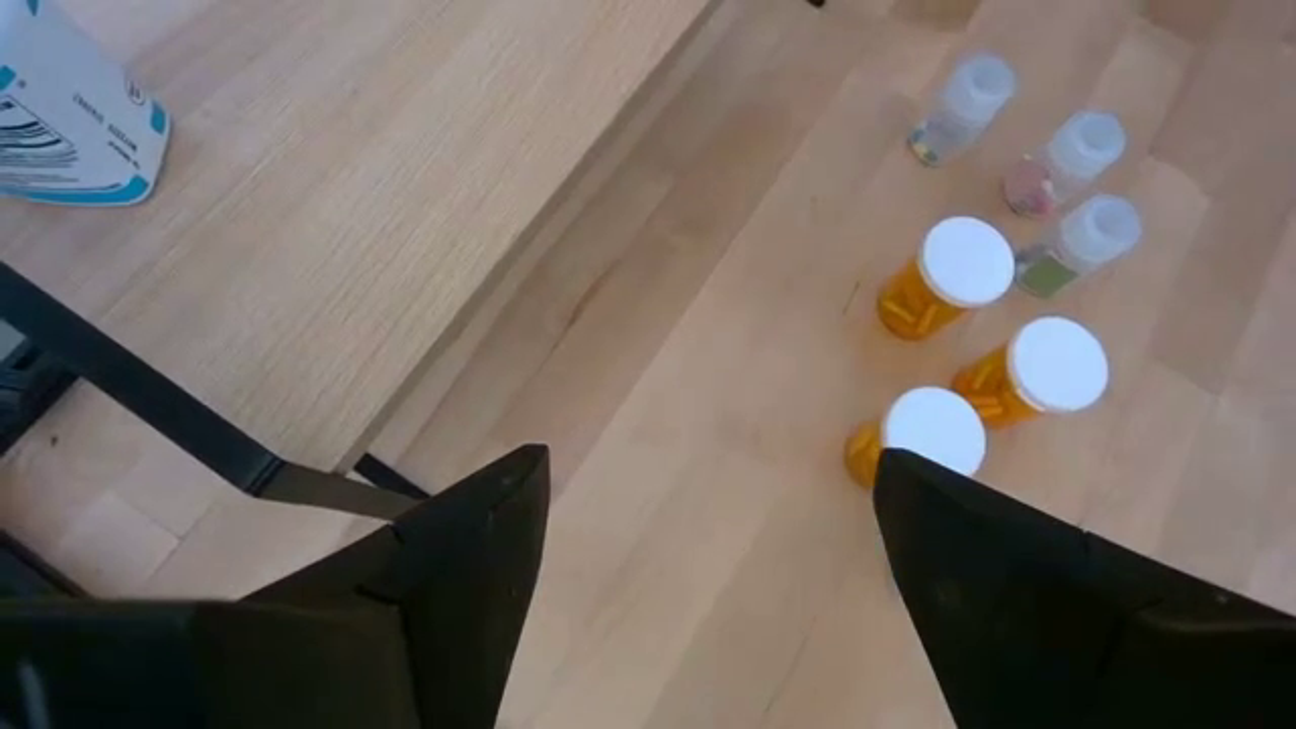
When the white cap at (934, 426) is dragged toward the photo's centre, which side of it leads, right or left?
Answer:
Left
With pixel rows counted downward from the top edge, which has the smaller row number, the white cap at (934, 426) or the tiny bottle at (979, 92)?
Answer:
The tiny bottle
